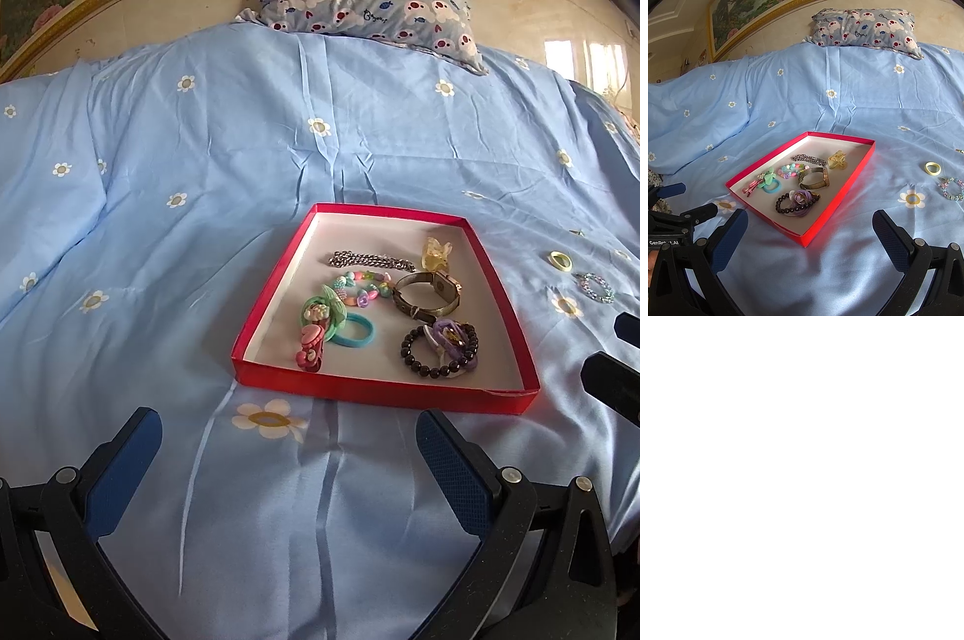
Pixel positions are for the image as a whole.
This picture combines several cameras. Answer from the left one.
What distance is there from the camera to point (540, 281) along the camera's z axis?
0.946 ft

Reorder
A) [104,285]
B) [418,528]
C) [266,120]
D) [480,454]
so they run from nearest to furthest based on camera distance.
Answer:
[480,454] < [418,528] < [104,285] < [266,120]

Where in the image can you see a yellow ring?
(561, 259)

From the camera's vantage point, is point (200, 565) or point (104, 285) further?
point (104, 285)

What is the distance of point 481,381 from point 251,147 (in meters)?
0.572

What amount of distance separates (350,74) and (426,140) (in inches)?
8.59

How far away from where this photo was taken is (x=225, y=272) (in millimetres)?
299

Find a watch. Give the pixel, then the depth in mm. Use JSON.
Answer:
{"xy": [427, 294], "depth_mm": 278}

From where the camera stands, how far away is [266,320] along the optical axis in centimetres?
24.4

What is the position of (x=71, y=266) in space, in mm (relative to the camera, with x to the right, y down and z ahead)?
(-453, -104, 415)

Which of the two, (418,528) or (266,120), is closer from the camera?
(418,528)

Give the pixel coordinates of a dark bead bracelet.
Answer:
(436, 350)

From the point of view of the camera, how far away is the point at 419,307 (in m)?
0.263

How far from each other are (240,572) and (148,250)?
0.449 m

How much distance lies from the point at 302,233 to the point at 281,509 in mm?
289

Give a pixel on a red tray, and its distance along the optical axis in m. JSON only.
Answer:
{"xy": [382, 389], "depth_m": 0.176}

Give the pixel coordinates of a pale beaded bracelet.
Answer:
(596,286)

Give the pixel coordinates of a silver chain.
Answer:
(373,259)

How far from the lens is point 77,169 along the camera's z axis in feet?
1.619

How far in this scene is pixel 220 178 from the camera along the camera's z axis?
1.784 feet

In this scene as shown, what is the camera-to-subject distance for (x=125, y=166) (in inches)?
21.81

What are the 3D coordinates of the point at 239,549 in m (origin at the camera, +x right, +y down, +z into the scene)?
(-0.035, 0.108, 0.109)

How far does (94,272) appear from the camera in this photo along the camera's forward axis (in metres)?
0.386
